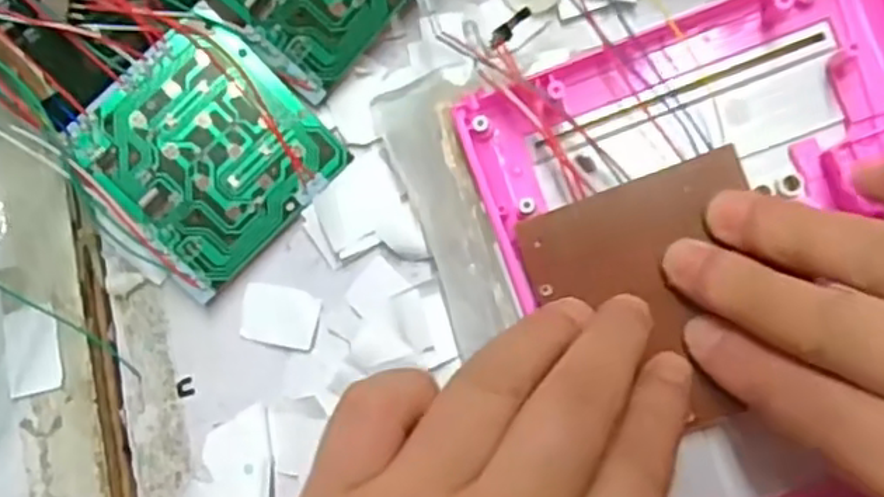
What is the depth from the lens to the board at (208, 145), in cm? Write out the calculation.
Opposite edges: (128, 69), (282, 231)
True size across the view ≈ 7.7 cm
Size in pixels = sqrt((282 - 128)^2 + (231 - 69)^2) = 224 px
Focal length ≈ 810 px
Distance = focal length * true size / size in pixels = 810 * 7.7 / 224 = 27.8 cm
